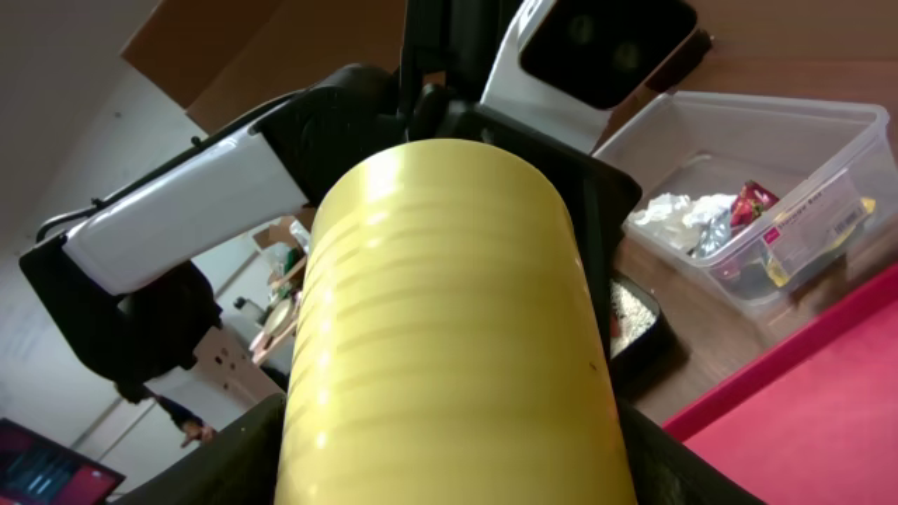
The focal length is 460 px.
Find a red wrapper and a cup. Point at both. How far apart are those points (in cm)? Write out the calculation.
Red wrapper: pixel (742, 208), depth ~ 44.7 cm
Cup: pixel (449, 323), depth ~ 7.6 cm
Gap across the image ~ 30.0 cm
Depth gap = 44.7 - 7.6 = 37.1 cm
Straight-line distance = sqrt(gap across the image**2 + depth gap**2) = sqrt(30.0**2 + 37.1**2) = 47.7 cm
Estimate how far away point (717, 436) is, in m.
0.368
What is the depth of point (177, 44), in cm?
85.0
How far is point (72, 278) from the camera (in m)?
0.310
